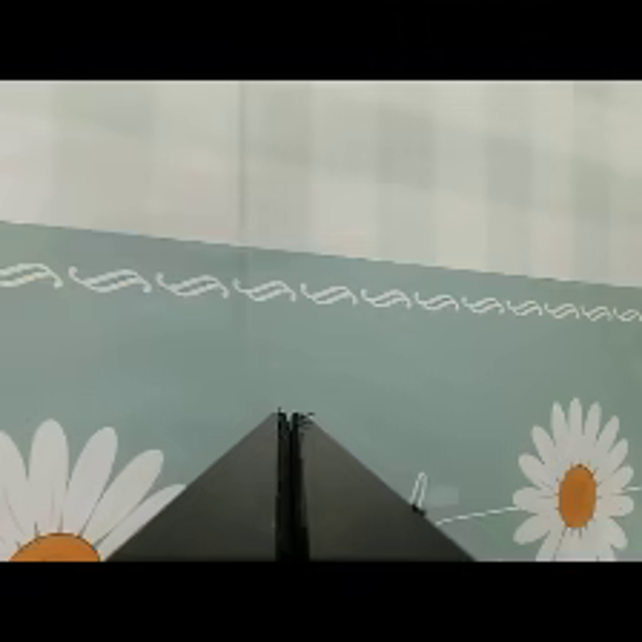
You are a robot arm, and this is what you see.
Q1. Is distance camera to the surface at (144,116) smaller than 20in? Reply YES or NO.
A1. YES

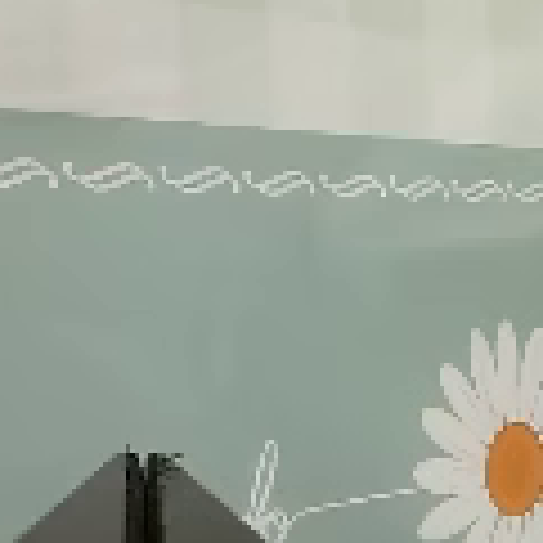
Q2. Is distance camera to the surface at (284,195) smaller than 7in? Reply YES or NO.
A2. NO

